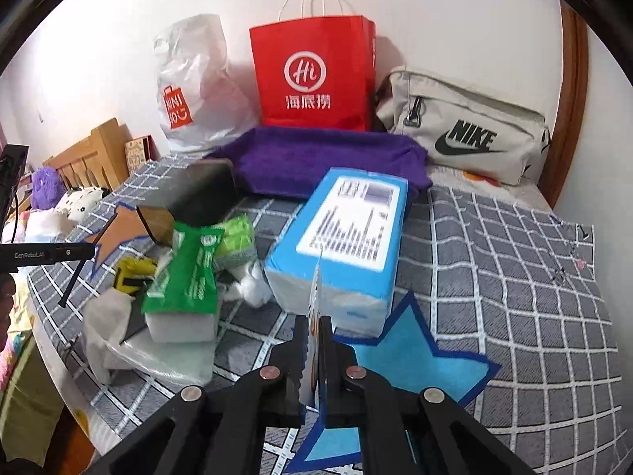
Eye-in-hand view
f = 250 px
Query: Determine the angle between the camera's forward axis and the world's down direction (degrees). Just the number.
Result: 48
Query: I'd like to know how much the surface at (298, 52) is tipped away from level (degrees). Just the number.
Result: 88
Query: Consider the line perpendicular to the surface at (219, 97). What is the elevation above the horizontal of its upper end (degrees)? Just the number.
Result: 7
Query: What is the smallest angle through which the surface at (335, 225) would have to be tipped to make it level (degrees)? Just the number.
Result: 3
